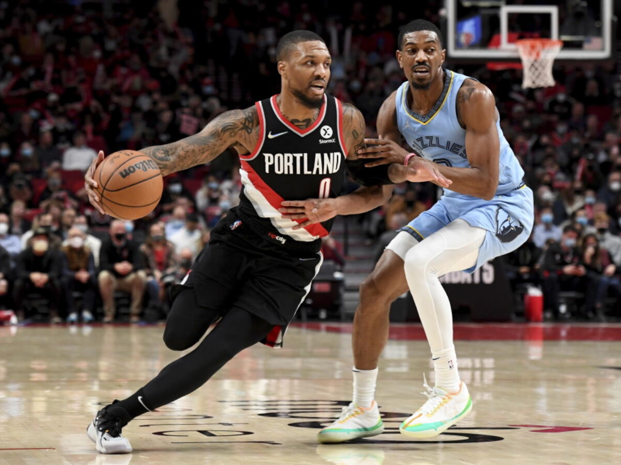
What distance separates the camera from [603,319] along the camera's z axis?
1448 centimetres

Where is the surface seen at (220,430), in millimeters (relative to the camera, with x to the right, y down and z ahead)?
(-463, 1023, 4790)

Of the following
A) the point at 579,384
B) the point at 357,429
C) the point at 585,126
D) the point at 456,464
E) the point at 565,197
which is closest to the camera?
the point at 456,464

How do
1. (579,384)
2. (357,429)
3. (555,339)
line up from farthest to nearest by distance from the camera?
(555,339)
(579,384)
(357,429)

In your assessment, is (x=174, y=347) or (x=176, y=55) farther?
(x=176, y=55)

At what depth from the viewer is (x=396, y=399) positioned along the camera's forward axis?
6.07m

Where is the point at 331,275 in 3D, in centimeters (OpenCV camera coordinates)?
(31, 64, 1384)

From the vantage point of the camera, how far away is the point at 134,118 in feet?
57.8

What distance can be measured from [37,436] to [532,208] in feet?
9.54

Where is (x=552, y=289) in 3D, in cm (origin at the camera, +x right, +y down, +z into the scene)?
(380, 90, 1450)

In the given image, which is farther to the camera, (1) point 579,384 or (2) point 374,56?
(2) point 374,56

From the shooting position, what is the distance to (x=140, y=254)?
45.0ft

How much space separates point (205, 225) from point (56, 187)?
251 centimetres

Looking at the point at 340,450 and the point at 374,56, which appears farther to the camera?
the point at 374,56

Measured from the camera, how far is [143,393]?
4271 mm

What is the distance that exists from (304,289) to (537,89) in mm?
16538

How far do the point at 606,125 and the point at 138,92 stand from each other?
9722mm

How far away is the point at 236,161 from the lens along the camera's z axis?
57.4ft

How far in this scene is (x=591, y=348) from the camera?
9883 mm

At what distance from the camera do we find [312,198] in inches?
181

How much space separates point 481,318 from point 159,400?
9.63 meters

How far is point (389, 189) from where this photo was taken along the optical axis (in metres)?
4.91

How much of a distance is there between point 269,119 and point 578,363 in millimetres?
5008
